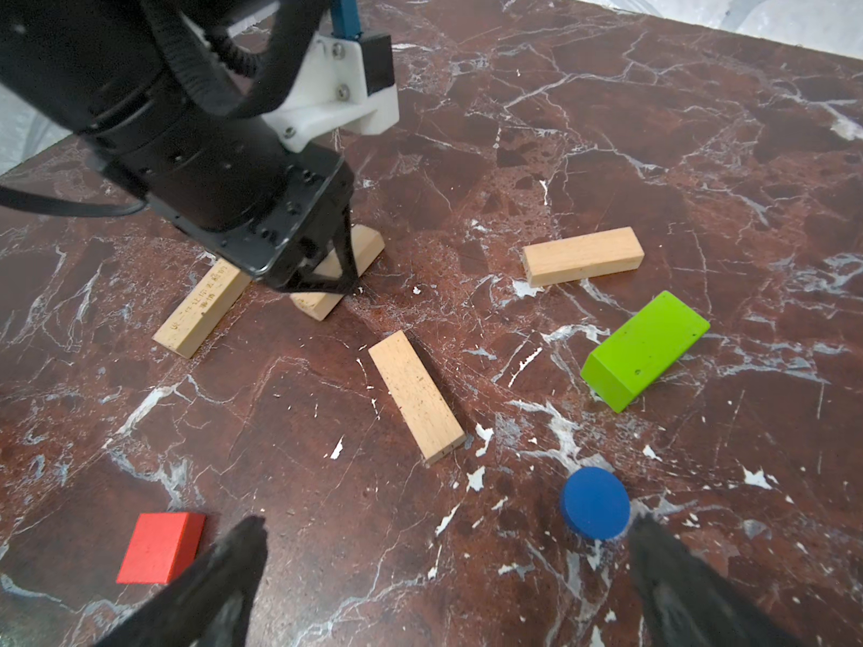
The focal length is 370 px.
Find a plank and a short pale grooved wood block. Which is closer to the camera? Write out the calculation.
Plank: pixel (430, 419), depth ≈ 20.6 cm
Short pale grooved wood block: pixel (214, 295), depth ≈ 26.8 cm
Depths: 20.6 < 26.8
Answer: plank
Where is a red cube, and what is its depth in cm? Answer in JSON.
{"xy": [167, 533], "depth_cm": 19.2}
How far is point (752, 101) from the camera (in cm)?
32.1
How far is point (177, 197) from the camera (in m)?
0.15
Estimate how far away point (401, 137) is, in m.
0.35
